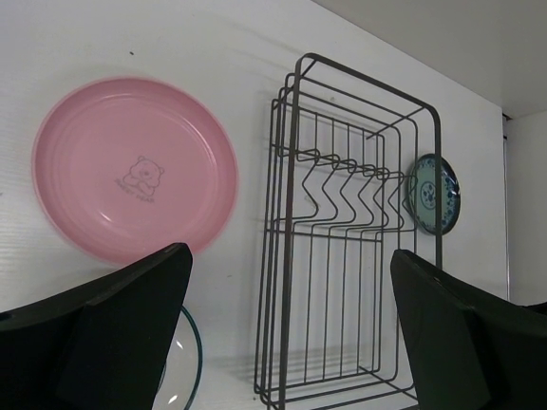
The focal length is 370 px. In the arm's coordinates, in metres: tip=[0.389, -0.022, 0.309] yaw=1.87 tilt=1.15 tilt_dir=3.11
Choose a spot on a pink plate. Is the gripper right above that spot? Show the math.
Pink plate: pixel (134, 166)
Where the gripper would land: (132, 264)
Offset right in the picture ≈ -0.007 m
Offset up in the picture ≈ 0.103 m
Picture right, in the arm's axes = (cos(yaw), sin(yaw)) = (cos(1.87), sin(1.87)) = (-0.295, 0.956)
Picture up, in the arm's axes = (-sin(yaw), cos(yaw)) = (-0.956, -0.295)
Move = offset right * picture right + offset up * picture up = -0.007 * (-0.295, 0.956) + 0.103 * (-0.956, -0.295) = (-0.096, -0.037) m
Goal = tip + move = (0.389, -0.022) + (-0.096, -0.037) = (0.293, -0.059) m
Distance to move = sqrt((-0.096)^2 + (-0.037)^2) = 0.103 m
Lined up (within 0.02 m)? 0.103 >= 0.02, so no
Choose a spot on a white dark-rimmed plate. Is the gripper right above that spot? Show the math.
White dark-rimmed plate: pixel (185, 362)
Where the gripper would land: (132, 264)
Offset right in the picture ≈ 0.061 m
Offset up in the picture ≈ -0.104 m
Picture right, in the arm's axes = (cos(yaw), sin(yaw)) = (cos(1.87), sin(1.87)) = (-0.295, 0.956)
Picture up, in the arm's axes = (-sin(yaw), cos(yaw)) = (-0.956, -0.295)
Move = offset right * picture right + offset up * picture up = 0.061 * (-0.295, 0.956) + (-0.104) * (-0.956, -0.295) = (0.081, 0.089) m
Goal = tip + move = (0.389, -0.022) + (0.081, 0.089) = (0.470, 0.067) m
Distance to move = sqrt(0.081^2 + 0.089^2) = 0.120 m
Lined up (within 0.02 m)? 0.120 >= 0.02, so no
